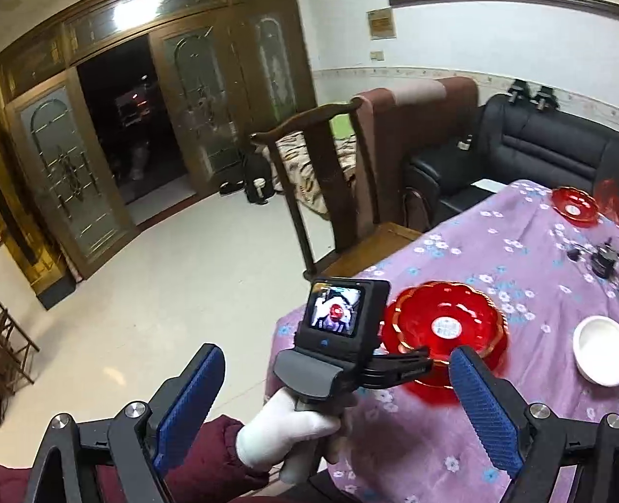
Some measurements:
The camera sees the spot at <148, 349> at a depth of 1.53 metres.
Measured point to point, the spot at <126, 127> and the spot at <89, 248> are 1.29 metres apart.
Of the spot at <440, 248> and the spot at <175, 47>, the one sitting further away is the spot at <175, 47>.
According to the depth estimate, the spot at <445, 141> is 1.66 metres from the camera.
